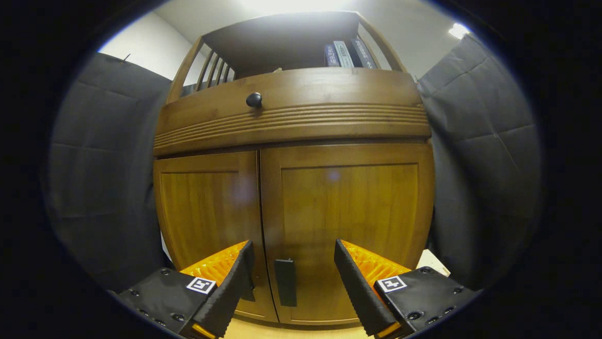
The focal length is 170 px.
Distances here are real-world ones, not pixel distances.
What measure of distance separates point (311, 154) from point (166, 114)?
36.9 centimetres

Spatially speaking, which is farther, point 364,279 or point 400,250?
point 400,250

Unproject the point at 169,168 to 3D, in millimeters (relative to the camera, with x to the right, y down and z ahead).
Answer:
(-277, -4, 269)

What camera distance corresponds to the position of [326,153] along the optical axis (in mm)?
230

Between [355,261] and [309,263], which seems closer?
[355,261]

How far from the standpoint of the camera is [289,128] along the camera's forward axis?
23.7cm

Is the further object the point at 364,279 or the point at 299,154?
the point at 299,154

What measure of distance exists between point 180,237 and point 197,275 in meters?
0.30

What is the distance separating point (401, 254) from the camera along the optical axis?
211 mm

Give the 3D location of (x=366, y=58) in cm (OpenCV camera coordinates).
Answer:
(20.3, -38.1, 36.2)

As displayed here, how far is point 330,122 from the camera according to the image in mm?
231

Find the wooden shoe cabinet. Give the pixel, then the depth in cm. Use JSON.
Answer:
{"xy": [292, 189], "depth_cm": 23.7}

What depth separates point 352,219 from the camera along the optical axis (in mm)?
225

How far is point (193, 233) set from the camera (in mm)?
261

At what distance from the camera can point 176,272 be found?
0.06 m

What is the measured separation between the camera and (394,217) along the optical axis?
8.48 inches

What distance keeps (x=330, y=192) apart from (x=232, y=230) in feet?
0.59

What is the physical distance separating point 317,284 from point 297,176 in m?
0.23
